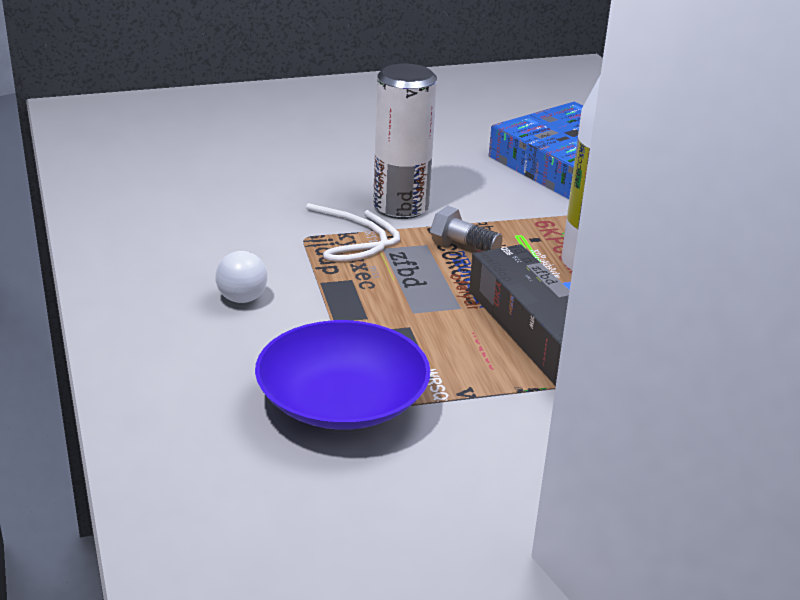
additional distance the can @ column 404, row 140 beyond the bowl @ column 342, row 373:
175 mm
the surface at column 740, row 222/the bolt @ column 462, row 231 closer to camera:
the surface at column 740, row 222
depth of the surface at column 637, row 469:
568 mm
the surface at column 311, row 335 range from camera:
838 mm
